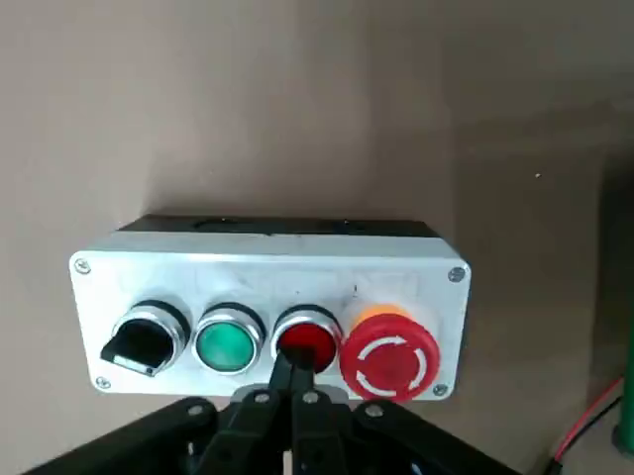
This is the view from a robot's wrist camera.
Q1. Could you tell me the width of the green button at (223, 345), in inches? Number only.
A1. 0.9

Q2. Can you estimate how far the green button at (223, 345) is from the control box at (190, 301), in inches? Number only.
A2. 0.9

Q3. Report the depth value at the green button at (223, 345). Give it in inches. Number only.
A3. 6.2

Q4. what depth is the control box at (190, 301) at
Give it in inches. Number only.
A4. 6.4

